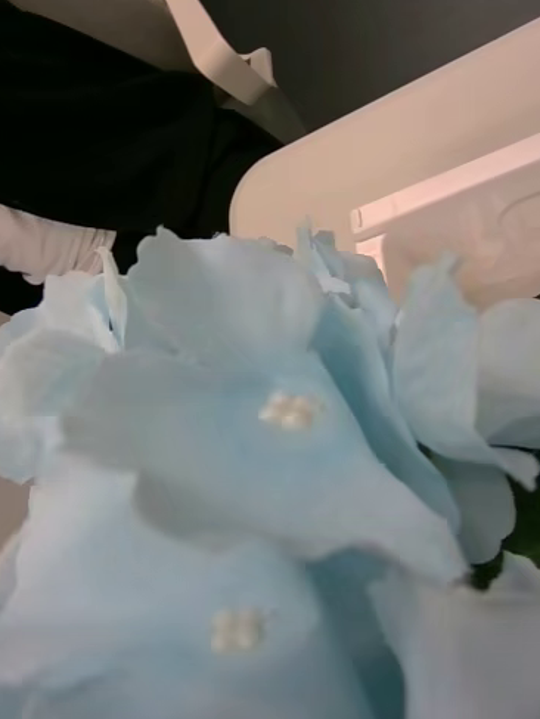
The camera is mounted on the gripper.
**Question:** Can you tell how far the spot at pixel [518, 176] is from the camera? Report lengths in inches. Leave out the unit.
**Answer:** 10.6

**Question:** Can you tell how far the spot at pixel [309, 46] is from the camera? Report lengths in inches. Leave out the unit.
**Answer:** 55.3

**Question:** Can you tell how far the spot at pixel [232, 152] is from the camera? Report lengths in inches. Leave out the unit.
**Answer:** 31.4

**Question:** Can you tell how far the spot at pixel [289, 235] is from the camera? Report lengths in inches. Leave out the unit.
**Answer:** 19.8

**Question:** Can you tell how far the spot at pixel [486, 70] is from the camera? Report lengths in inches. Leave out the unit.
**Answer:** 16.2

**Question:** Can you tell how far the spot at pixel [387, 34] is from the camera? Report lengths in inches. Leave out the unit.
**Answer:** 49.9

